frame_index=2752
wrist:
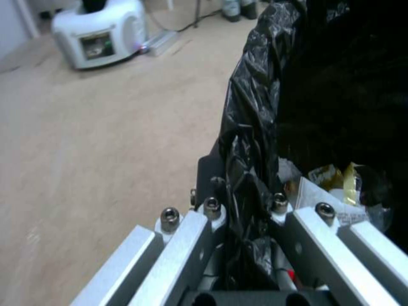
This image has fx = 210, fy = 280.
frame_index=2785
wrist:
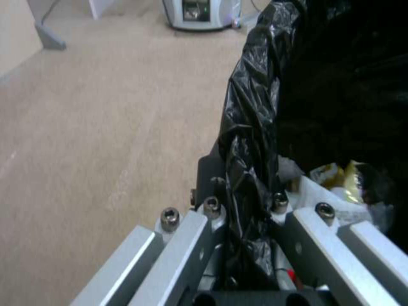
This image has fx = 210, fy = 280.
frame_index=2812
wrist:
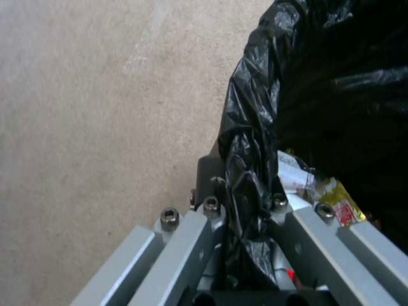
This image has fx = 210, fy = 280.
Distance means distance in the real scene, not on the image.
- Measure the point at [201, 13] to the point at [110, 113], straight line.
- 0.286 m
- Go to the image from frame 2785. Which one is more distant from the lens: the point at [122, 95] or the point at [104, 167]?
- the point at [122, 95]
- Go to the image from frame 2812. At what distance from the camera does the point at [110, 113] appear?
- 0.440 m
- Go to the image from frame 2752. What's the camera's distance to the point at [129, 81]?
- 1.082 m
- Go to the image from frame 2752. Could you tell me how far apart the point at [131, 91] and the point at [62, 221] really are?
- 0.561 m
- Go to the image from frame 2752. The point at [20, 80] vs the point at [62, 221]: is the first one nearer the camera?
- no
